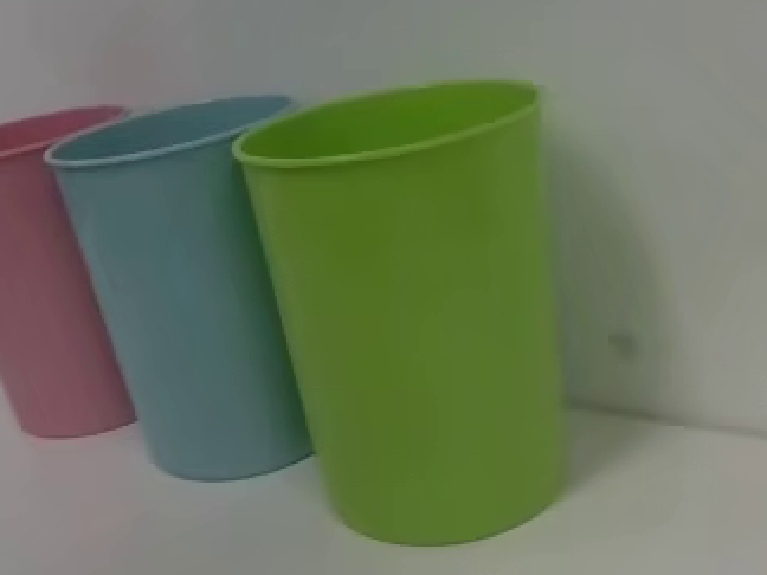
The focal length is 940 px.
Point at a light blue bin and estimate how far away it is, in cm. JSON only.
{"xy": [166, 233], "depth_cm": 53.8}
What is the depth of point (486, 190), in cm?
43.4
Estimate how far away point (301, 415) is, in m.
0.616
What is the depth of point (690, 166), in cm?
50.6
